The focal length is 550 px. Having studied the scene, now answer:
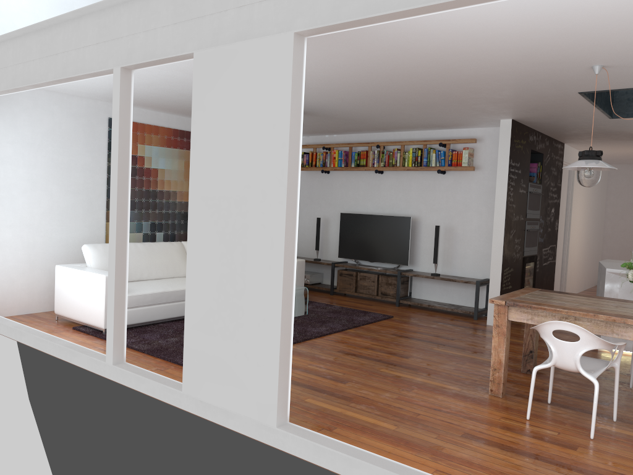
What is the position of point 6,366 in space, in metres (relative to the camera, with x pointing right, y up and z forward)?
(-3.90, -1.62, 6.90)

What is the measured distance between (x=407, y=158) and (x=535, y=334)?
3.73m

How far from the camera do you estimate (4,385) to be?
22.3 ft

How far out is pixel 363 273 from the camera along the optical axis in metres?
8.15

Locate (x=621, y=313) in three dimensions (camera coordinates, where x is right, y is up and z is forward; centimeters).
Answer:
(208, -52, 374)

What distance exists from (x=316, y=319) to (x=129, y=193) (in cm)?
319

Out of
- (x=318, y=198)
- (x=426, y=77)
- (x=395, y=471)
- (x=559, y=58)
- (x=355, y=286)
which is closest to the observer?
(x=395, y=471)

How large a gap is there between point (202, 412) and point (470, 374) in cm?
236

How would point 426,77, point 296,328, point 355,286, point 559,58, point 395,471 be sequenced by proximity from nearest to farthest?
1. point 395,471
2. point 559,58
3. point 426,77
4. point 296,328
5. point 355,286

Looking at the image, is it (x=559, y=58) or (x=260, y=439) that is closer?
(x=260, y=439)

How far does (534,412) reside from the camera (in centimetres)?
384

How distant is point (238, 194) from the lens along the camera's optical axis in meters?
3.09

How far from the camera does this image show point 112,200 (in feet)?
12.7

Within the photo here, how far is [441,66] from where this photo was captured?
4.31m

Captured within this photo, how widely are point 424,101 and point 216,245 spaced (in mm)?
3364

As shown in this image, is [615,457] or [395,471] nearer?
[395,471]

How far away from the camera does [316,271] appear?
357 inches

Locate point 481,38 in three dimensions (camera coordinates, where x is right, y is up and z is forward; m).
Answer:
(1.08, 1.29, 3.57)

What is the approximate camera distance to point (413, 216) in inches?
314

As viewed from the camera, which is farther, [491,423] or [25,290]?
[25,290]

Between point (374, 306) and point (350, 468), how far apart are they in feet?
16.2

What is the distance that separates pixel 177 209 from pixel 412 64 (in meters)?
4.42

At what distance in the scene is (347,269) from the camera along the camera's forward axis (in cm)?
853
